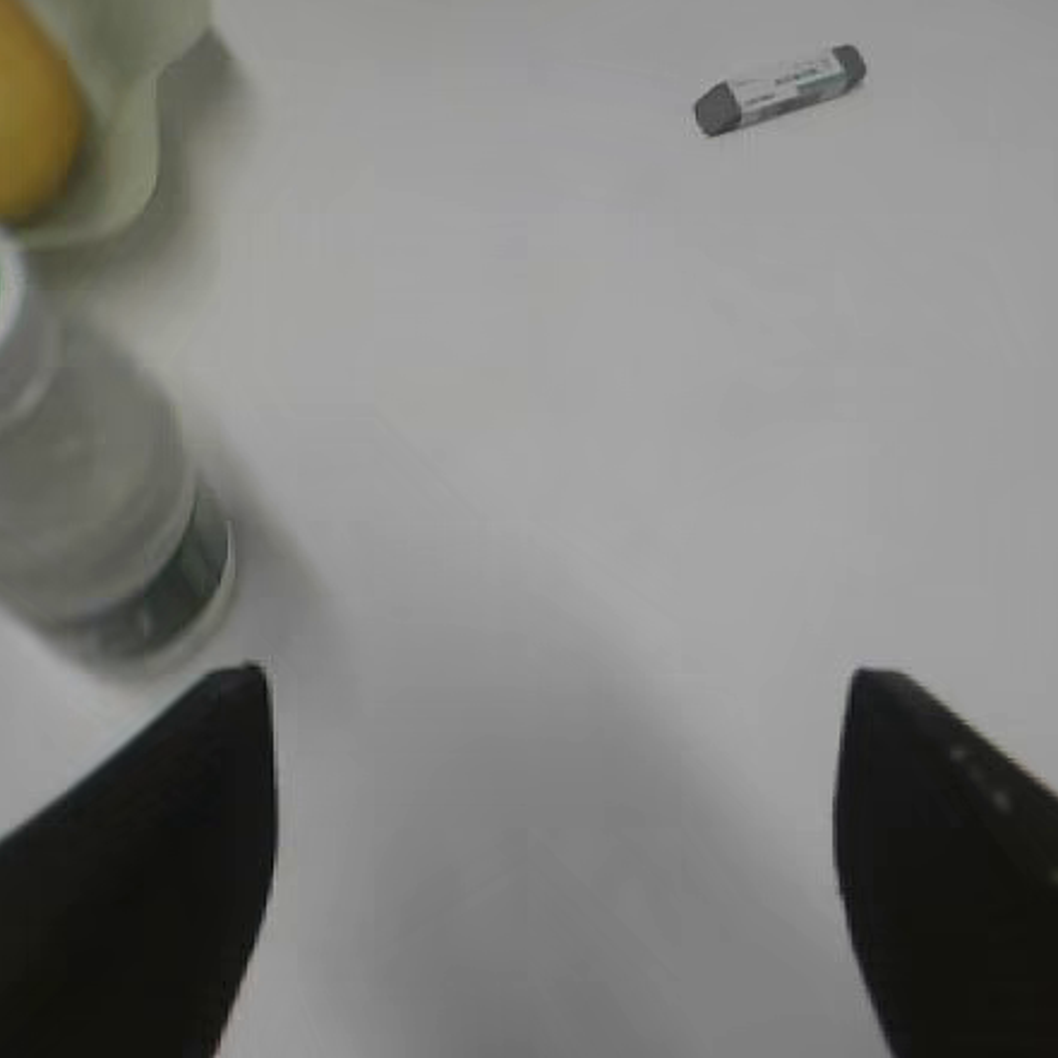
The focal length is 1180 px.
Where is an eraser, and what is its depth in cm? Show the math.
Pixel: (759, 97)
Edge pixels: (696, 116), (865, 62)
Size in the image = sqrt((865 - 696)^2 + (116 - 62)^2) = 177 px
Actual size ≈ 6.7 cm
Depth = focal length * actual size / size in the image = 1180 * 6.7 / 177 = 44.7 cm
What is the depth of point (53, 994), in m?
0.07
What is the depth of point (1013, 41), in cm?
45.3
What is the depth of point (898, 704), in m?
0.11
